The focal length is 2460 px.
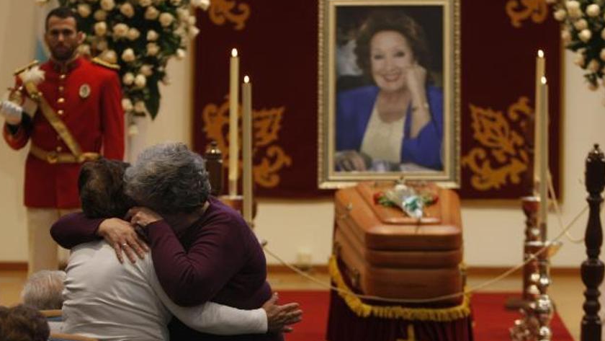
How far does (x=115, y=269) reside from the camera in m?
7.04

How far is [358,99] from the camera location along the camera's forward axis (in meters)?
16.6

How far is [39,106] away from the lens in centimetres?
1193

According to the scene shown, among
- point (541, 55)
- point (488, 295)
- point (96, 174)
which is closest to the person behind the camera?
point (96, 174)

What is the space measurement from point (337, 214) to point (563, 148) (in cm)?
401

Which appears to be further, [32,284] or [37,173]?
[37,173]

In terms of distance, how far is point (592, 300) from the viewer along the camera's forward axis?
33.0 ft

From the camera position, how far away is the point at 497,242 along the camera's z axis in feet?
54.8

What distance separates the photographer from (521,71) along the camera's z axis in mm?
16524

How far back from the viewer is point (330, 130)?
1667 cm

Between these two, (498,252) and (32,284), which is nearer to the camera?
(32,284)

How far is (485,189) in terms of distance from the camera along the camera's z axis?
54.5 ft

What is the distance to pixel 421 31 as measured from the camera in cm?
1656

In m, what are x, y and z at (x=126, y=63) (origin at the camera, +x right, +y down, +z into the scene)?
(-0.92, -0.56, 12.85)

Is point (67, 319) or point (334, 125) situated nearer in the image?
point (67, 319)

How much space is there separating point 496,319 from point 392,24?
130 inches

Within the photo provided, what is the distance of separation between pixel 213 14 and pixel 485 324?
3.91 m

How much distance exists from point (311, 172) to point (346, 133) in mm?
356

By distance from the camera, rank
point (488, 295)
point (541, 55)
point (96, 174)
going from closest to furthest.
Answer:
point (96, 174), point (541, 55), point (488, 295)

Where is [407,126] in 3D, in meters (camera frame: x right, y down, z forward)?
(0.71, -0.30, 16.64)

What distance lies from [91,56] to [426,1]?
13.4ft

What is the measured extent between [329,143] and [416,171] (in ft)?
2.03

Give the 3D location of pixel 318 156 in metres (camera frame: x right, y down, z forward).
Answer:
(0.11, -0.09, 16.65)
